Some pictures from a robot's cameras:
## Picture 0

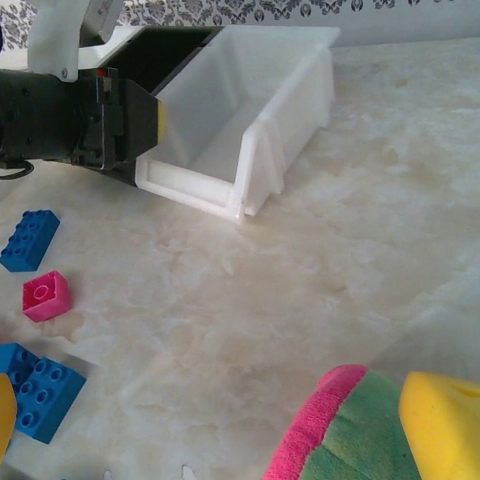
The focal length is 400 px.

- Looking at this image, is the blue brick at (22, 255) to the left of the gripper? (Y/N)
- Y.
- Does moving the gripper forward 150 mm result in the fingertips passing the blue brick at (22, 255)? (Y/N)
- N.
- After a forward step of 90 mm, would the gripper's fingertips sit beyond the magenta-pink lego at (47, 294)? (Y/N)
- N.
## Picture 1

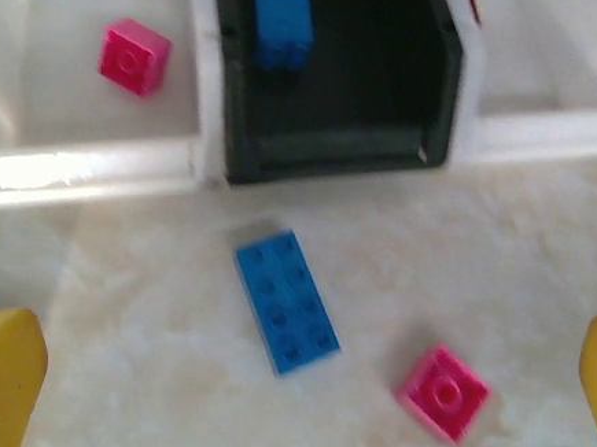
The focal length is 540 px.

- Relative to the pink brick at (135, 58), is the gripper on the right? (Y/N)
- Y.
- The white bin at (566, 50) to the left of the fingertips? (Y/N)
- N.
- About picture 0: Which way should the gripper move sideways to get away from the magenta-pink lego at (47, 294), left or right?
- Right.
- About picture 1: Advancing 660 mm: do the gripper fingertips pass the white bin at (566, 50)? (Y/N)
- Y.
